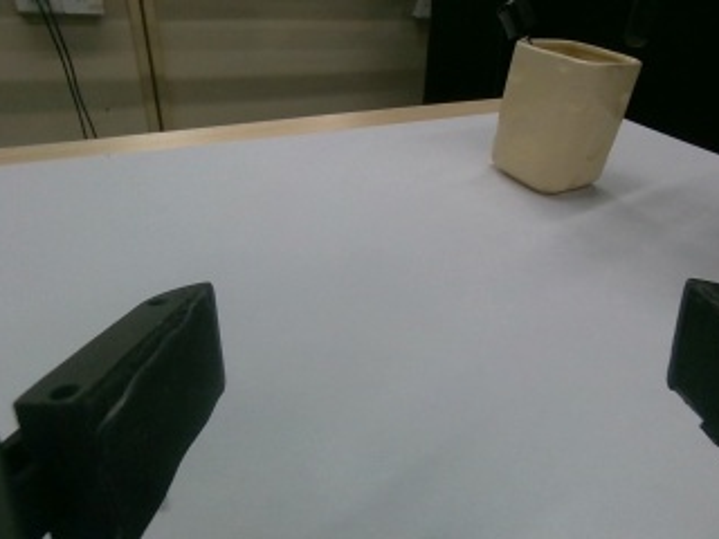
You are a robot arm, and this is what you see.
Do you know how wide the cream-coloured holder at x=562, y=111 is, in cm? Approximately 10 centimeters.
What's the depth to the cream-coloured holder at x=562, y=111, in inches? Close to 15 inches.
